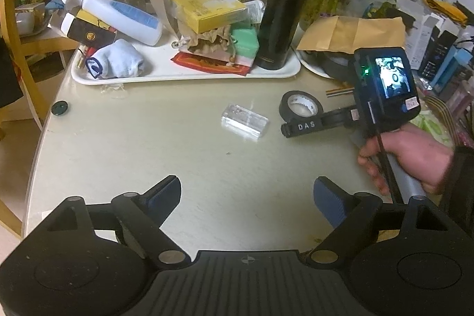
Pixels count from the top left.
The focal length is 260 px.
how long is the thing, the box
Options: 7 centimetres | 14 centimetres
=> 7 centimetres
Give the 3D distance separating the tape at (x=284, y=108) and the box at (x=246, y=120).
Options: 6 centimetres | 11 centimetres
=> 6 centimetres
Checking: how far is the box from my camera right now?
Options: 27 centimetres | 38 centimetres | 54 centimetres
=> 38 centimetres
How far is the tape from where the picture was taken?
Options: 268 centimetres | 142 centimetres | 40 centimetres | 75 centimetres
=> 40 centimetres
